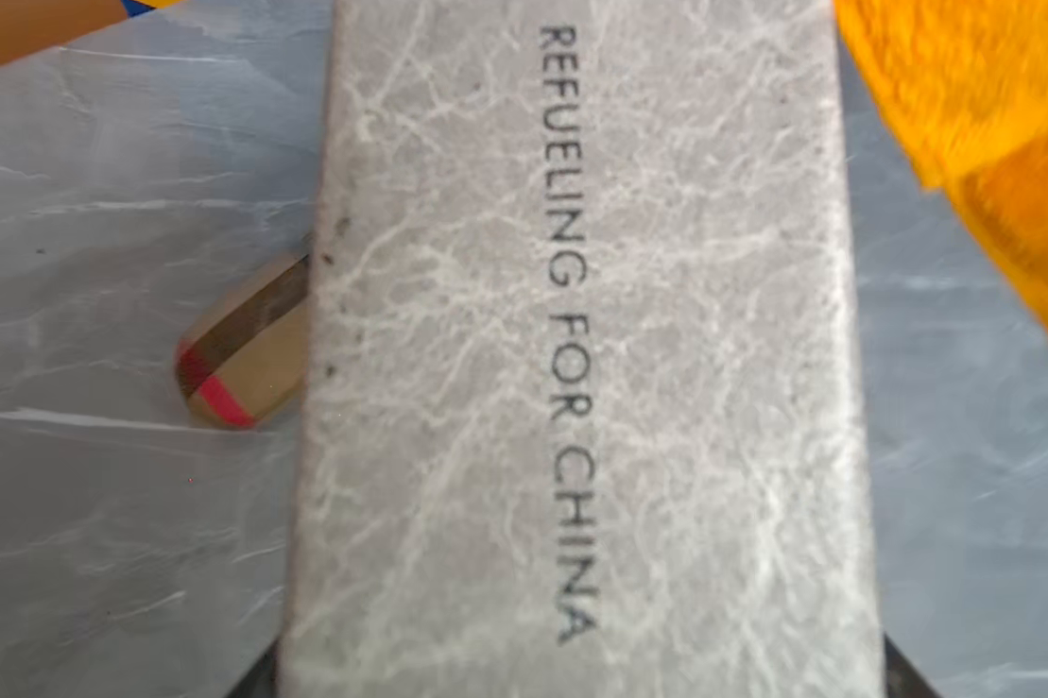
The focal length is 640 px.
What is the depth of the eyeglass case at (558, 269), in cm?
7.8
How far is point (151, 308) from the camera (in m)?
0.336
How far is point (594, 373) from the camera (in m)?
0.074
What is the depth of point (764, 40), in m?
0.085
